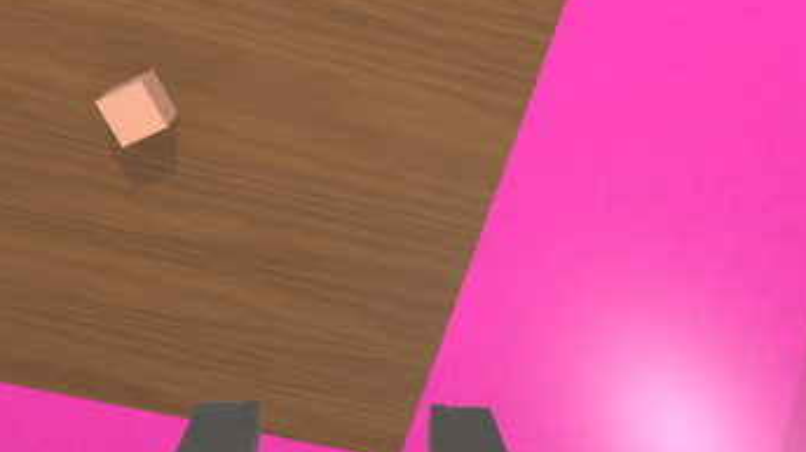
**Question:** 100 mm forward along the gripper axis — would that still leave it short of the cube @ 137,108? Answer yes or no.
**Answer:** Yes

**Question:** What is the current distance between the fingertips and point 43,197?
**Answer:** 285 mm

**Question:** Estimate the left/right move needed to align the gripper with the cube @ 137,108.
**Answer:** Left: 90 mm

